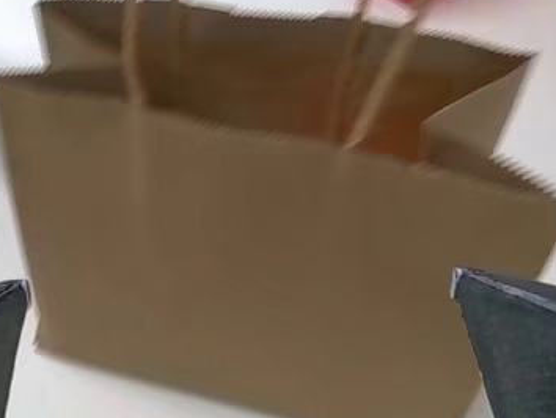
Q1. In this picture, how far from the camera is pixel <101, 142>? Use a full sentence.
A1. Pixel <101, 142> lies at roughly 8.3 inches from the camera.

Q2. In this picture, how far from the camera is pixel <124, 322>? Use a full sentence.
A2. Pixel <124, 322> lies at roughly 10.4 inches from the camera.

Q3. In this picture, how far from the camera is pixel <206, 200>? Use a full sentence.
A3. Pixel <206, 200> lies at roughly 8.5 inches from the camera.

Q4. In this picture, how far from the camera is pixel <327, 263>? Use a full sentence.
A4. Pixel <327, 263> lies at roughly 8.7 inches from the camera.

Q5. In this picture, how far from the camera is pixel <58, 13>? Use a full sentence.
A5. Pixel <58, 13> lies at roughly 9.7 inches from the camera.

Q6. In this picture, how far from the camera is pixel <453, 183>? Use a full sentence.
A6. Pixel <453, 183> lies at roughly 7.6 inches from the camera.

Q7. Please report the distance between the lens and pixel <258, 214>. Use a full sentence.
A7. In this image, the depth of pixel <258, 214> is roughly 8.5 inches.

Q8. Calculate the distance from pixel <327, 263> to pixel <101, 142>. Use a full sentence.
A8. Pixel <101, 142> lies at a distance from pixel <327, 263> of about 3.5 inches.

